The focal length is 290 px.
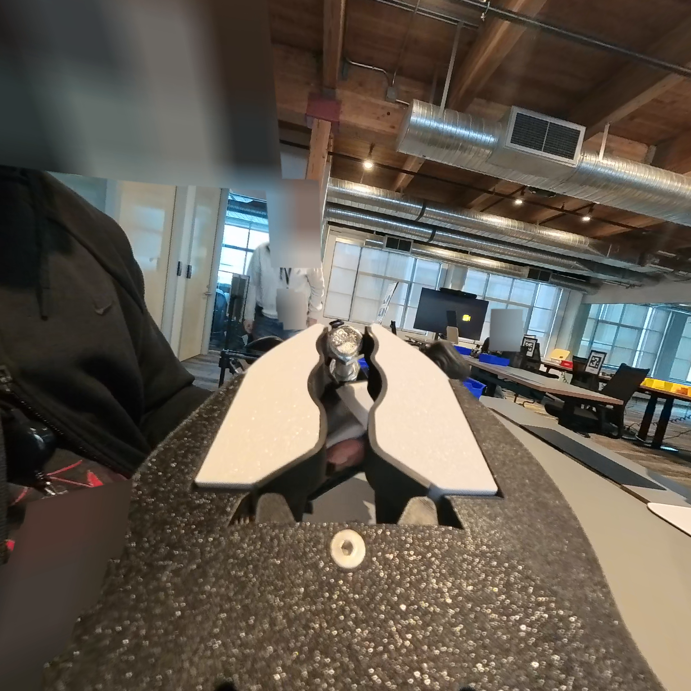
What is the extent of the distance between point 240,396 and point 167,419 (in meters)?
0.328

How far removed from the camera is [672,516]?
16.23 inches

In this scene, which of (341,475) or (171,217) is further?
(171,217)

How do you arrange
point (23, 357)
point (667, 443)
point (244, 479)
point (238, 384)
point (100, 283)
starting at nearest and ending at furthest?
1. point (244, 479)
2. point (238, 384)
3. point (23, 357)
4. point (100, 283)
5. point (667, 443)

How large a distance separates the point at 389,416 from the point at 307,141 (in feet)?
15.201

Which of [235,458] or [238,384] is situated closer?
[235,458]

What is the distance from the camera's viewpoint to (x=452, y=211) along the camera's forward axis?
4.677 metres

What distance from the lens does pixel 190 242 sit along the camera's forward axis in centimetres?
321.4

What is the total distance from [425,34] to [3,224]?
3.431 m

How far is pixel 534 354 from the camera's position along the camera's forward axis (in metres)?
4.715

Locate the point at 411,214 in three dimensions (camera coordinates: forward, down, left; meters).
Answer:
(4.707, -2.130, -1.078)

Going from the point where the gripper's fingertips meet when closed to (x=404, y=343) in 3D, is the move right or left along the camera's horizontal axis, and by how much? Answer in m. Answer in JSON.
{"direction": "right", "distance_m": 0.022}

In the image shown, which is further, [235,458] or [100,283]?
[100,283]

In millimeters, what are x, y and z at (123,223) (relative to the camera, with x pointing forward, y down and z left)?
(2230, -937, 1707)

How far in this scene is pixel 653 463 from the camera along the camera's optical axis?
3.197m

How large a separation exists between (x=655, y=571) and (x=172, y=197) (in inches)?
142.98

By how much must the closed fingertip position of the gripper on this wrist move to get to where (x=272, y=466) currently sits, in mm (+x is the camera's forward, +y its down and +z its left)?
(-78, 38, 16)

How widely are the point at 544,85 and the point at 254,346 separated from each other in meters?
3.772

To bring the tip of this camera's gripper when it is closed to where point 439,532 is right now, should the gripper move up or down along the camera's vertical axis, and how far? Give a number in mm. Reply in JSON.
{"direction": "down", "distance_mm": 43}

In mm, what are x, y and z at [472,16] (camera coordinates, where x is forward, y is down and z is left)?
(2139, -2426, -936)

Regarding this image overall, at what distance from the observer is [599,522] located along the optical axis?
0.368m

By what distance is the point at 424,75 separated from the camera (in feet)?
9.086

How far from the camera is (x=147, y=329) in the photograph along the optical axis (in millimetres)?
354

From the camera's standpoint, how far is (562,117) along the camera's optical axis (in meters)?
2.943

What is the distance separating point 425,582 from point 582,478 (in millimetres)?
626

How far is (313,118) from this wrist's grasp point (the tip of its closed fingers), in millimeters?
3539

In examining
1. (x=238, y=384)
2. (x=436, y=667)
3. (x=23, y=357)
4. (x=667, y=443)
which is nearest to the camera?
(x=436, y=667)
